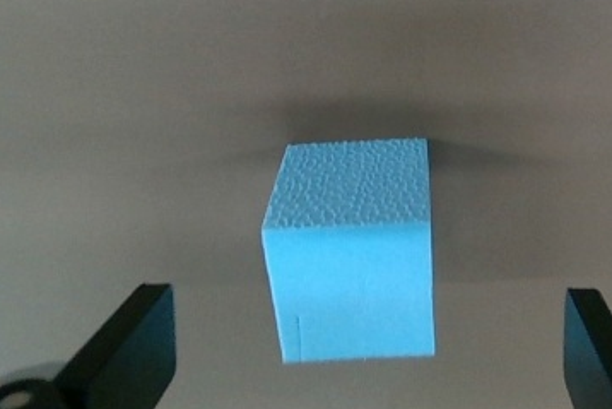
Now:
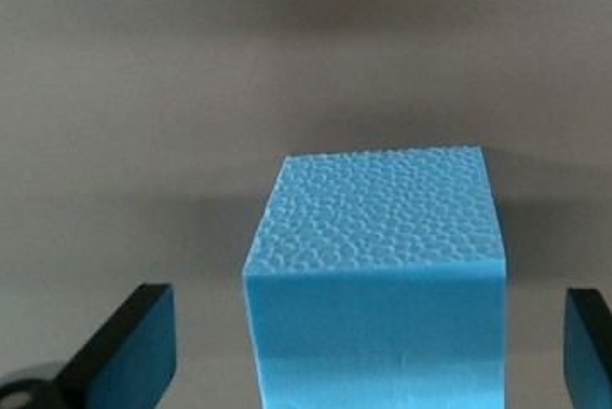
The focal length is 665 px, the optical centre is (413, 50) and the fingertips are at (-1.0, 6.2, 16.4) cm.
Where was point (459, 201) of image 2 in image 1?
[406, 180]
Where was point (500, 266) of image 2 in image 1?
[427, 226]
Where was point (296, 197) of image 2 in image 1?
[296, 177]
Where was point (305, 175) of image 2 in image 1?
[301, 160]
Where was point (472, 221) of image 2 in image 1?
[412, 195]
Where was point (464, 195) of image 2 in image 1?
[409, 176]
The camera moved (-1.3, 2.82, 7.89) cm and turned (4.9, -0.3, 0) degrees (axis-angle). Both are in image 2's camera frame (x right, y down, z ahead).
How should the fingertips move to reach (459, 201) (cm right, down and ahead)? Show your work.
Same point in image 1: (406, 180)
Lens distortion: small
With the camera's turn undone = (406, 180) rotated by (-4.9, 0.3, 0) degrees = (409, 240)
Parallax in x = 409 − 459 = -50 px
Pixels from centre = 409 − 413 = -4 px
Depth = (focal length × move right − pixels from centre × move ahead) / parallax = (665 × (-1.3) − (-4) × 7.89) / (-50) = (-864.5 − (-31.56)) / (-50) = -832.94 / (-50) = 16.7 cm
Right of the camera = (x − centre x) × depth / focal length = (459 − 413) × 16.7 / 665 = 1.2 cm
Down from the camera = (y − centre y) × depth / focal length = (201 − 50) × 16.7 / 665 = 3.8 cm
Offset = (right, down, depth) − fingertips = (1.2, 3.8, 16.7) − (-1.0, 6.2, 16.4) = (2.2, -2.4, 0.3) cm
Between the fingers? no
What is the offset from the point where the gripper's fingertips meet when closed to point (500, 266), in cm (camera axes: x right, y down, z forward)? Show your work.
Same point in image 1: (427, 226)
Lens distortion: small
With the camera's turn undone = (427, 226) rotated by (-4.9, 0.3, 0) degrees = (431, 288)
Parallax in x = 431 − 500 = -69 px
Pixels from centre = 431 − 413 = 18 px
Depth = (focal length × move right − pixels from centre × move ahead) / parallax = (665 × (-1.3) − 18 × 7.89) / (-69) = (-864.5 − 142.02) / (-69) = -1006.52 / (-69) = 14.6 cm
Right of the camera = (x − centre x) × depth / focal length = (500 − 413) × 14.6 / 665 = 1.9 cm
Down from the camera = (y − centre y) × depth / focal length = (266 − 50) × 14.6 / 665 = 4.7 cm
Offset = (right, down, depth) − fingertips = (1.9, 4.7, 14.6) − (-1.0, 6.2, 16.4) = (2.9, -1.5, -1.8) cm
Between the fingers? maybe
